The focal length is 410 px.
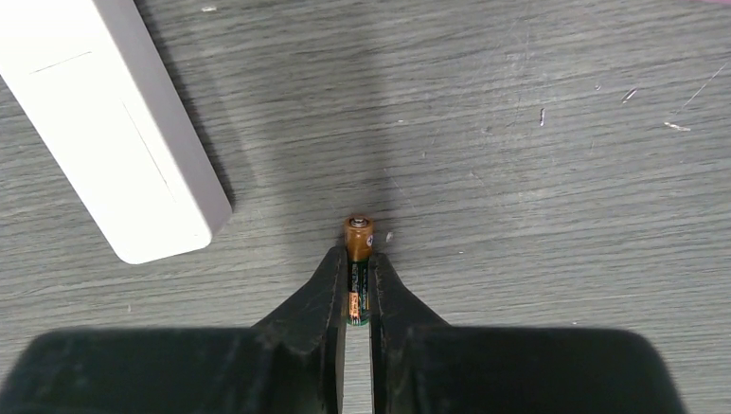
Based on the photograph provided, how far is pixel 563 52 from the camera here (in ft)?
0.39

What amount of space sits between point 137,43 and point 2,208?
0.315 feet

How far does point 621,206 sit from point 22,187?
212mm

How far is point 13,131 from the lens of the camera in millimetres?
139

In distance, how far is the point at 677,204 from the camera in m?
0.14

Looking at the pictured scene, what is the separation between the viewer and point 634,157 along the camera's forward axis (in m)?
0.13

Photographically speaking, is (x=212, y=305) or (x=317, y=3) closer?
(x=317, y=3)

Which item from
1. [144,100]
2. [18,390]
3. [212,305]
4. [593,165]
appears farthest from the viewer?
[212,305]

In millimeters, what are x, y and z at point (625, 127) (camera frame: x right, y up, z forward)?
(81, 25, 126)

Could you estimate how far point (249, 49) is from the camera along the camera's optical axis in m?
0.12

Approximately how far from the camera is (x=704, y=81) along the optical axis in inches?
4.68

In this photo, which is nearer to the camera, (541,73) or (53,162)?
(541,73)

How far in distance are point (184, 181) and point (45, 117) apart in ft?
0.13

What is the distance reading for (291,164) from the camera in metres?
0.14

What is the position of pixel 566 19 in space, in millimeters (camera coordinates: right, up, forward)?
(56, 53, 114)

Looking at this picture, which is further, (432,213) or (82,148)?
(432,213)

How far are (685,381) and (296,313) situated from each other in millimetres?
177

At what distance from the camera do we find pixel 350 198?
0.466ft

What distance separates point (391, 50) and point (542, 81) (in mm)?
46

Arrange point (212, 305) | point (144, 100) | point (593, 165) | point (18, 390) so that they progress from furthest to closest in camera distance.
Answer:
point (212, 305)
point (593, 165)
point (144, 100)
point (18, 390)

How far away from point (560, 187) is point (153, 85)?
12.9cm

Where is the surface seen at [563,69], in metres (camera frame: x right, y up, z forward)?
(0.058, 0.040, 0.120)

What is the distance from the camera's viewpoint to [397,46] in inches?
4.73
